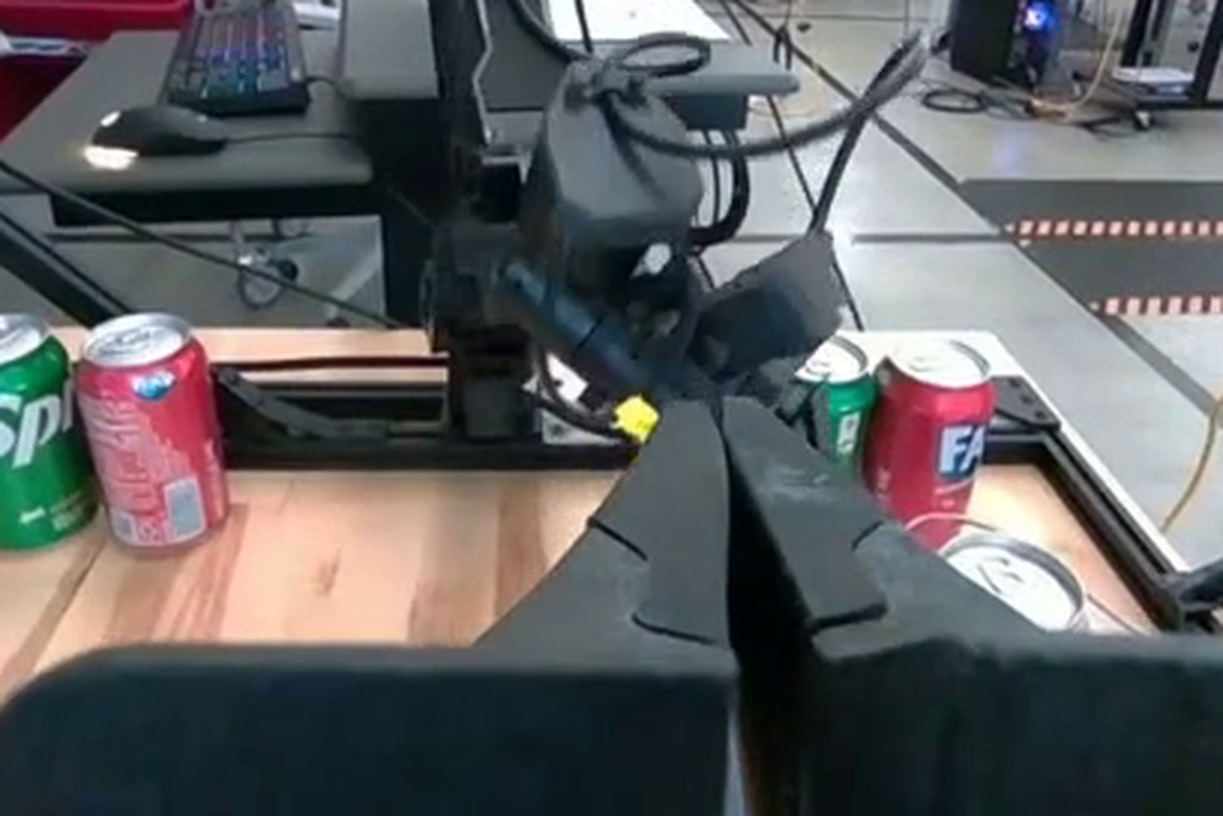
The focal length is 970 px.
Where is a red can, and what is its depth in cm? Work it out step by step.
Pixel: (148, 400)
Opposite edges: (131, 315), (172, 543)
Apparent size = √((172 - 131)² + (543 - 315)²) = 232 px
Real size ≈ 12.8 cm
Distance = focal length × real size / apparent size = 970 × 12.8 / 232 = 53.5 cm
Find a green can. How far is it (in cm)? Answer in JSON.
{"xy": [1, 364], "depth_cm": 49.2}
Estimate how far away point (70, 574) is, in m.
0.53
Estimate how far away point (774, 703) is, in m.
0.07
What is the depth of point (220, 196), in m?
1.02
